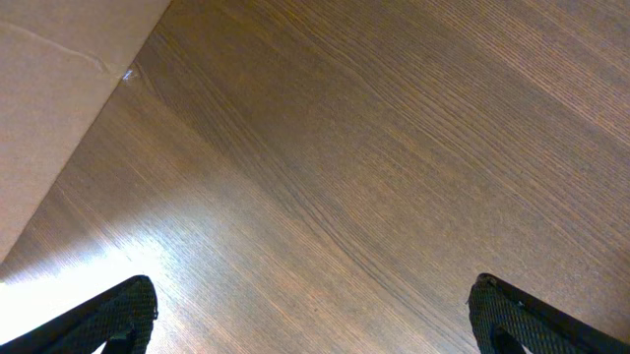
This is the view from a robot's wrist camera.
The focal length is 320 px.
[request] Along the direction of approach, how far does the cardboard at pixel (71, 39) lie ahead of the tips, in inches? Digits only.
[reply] 12.7
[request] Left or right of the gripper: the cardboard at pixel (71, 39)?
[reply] left
